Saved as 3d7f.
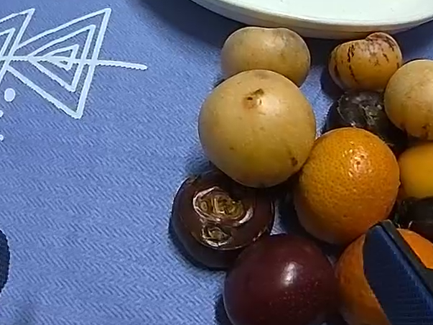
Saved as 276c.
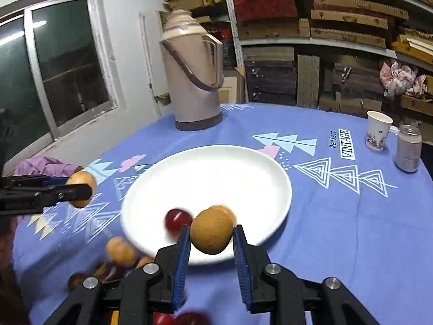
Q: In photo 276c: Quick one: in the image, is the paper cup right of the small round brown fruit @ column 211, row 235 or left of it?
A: Right
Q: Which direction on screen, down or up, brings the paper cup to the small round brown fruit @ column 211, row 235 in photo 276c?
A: Down
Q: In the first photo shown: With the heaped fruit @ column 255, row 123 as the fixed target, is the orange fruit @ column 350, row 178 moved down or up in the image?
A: Up
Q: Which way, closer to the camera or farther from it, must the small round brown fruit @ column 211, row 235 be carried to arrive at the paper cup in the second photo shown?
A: Farther
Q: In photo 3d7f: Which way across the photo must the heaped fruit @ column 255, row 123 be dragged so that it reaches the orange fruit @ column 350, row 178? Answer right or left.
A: Right
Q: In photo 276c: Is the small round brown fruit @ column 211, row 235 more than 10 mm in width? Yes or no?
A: Yes
